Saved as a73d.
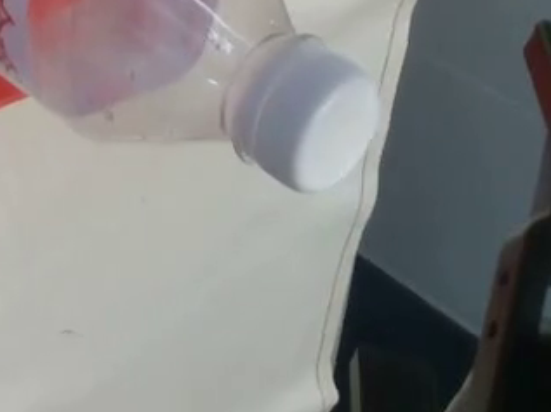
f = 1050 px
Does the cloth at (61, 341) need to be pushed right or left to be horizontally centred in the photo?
right

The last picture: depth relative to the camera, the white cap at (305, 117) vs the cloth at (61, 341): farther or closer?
closer

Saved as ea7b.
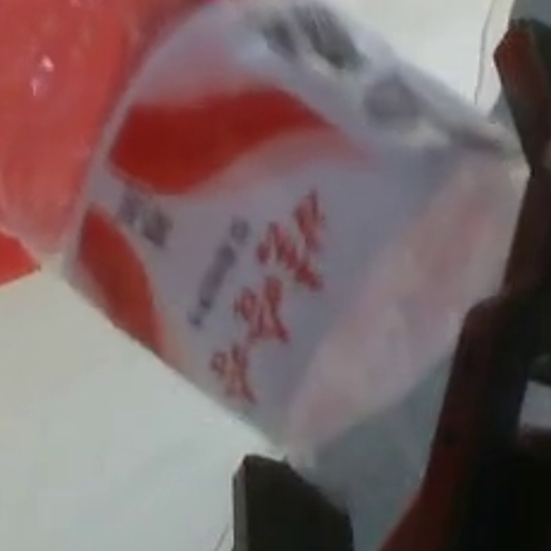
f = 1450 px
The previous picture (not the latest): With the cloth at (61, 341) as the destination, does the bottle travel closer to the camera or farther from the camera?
farther

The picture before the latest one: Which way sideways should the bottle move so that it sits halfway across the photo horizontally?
right

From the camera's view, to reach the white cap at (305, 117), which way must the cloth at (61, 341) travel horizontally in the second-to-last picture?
right

